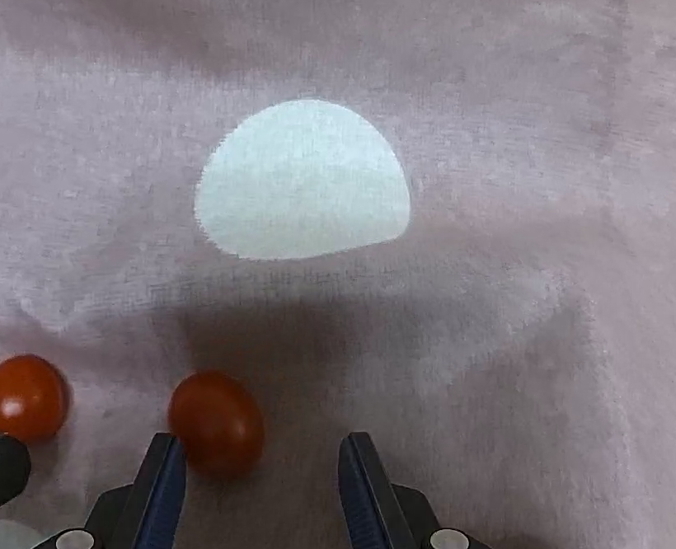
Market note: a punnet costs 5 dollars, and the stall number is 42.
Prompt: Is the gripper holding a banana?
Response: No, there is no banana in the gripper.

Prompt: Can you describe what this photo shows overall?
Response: Two shiny reddish-orange items that look like small tomatoes rest on a pinkish-grey cloth, near the dark fingers of a gripper. A pale, rounded patch with a flattened lower edge stands out on the cloth above them.

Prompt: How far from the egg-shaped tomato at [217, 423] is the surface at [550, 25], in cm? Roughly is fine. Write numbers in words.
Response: Sixteen centimetres.

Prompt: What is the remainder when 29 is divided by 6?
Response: The remainder is 5.

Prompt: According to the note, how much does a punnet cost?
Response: 5 dollars

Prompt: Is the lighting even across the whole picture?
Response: No, some parts of the cloth are in soft shadow while others are brighter.

